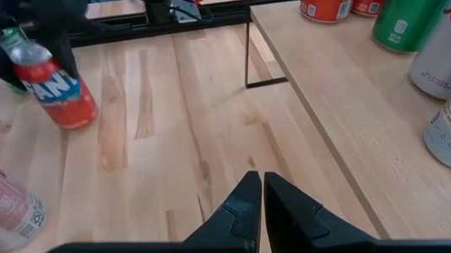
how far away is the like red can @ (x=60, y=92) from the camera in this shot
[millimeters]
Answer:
360
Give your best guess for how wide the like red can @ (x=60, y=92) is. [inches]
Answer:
2
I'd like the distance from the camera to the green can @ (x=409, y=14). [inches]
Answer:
11
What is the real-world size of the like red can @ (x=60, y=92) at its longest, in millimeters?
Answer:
135
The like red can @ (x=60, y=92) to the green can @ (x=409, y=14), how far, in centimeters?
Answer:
42
